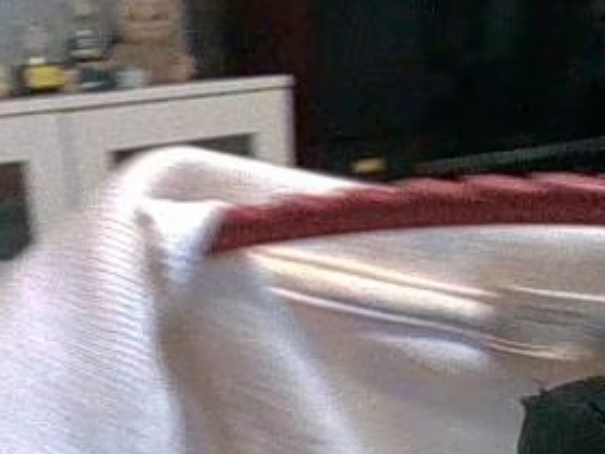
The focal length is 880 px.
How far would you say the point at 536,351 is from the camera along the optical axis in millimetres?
161

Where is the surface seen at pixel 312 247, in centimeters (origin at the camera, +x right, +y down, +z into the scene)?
(0.1, 0.4, 17.4)

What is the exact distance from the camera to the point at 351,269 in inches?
6.69

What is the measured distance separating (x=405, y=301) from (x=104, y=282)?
0.182 feet

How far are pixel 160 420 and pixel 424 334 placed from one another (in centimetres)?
5.4

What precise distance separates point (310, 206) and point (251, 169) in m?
0.02

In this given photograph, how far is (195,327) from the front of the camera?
6.41 inches

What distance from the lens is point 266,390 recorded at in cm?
16.8

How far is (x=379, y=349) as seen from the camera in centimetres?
16.9

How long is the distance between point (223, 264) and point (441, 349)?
0.04 m

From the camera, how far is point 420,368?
168 mm

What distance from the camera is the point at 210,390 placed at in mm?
167

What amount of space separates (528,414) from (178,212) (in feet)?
0.26

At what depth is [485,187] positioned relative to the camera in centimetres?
15.4

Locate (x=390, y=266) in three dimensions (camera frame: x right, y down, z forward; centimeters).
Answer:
(1.6, 0.8, 16.7)

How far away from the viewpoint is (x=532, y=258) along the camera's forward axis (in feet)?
0.51

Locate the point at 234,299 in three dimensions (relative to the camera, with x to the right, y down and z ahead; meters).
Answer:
(-0.013, 0.014, 0.163)
